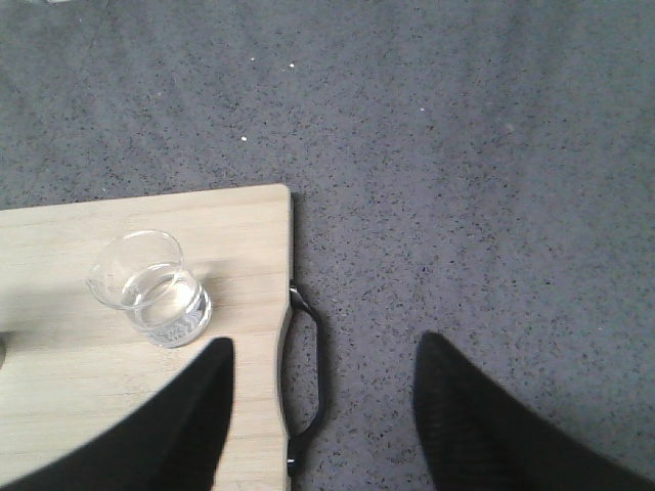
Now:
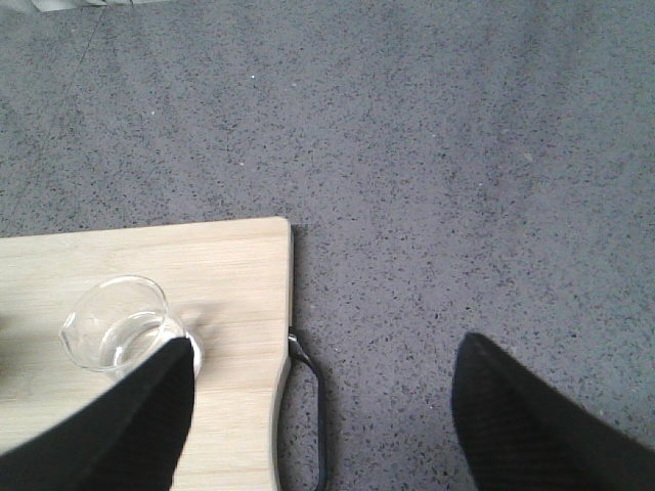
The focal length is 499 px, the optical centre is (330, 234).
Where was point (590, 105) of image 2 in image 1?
[568, 79]
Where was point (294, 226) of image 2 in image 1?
[293, 193]
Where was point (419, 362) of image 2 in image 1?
[408, 309]
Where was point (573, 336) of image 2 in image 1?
[547, 283]
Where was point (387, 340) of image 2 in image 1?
[379, 290]
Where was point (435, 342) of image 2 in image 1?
[422, 291]
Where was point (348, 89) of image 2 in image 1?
[342, 68]
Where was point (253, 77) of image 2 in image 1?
[252, 59]
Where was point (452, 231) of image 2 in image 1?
[439, 195]
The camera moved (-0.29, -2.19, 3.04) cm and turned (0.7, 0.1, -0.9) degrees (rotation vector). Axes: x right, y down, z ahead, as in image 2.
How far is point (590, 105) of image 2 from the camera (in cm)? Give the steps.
In image 1: (568, 79)
Lens distortion: small
Without the rotation = (568, 79) rotated by (-0.7, -0.1, 0.9) degrees = (568, 90)
Parallax in x = 568 - 590 = -22 px
Pixels from centre = 568 - 330 = 238 px
Depth = (focal length · move right - pixels from centre · move ahead) / parallax = (499 · (-0.29) - 238 · 3.04) / (-22) = (-144.71 - 723.52) / (-22) = -868.23 / (-22) = 39.5 cm
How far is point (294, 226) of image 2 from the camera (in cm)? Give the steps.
In image 1: (293, 193)
Lens distortion: small
Without the rotation = (293, 193) rotated by (-0.7, -0.1, 0.9) degrees = (293, 199)
Parallax in y = 199 - 226 = -27 px
Pixels from centre = 199 - 234 = -35 px
Depth = (focal length · move down - pixels from centre · move ahead) / parallax = (499 · (-2.19) - (-35) · 3.04) / (-27) = (-1092.81 - (-106.4)) / (-27) = -986.41 / (-27) = 36.5 cm
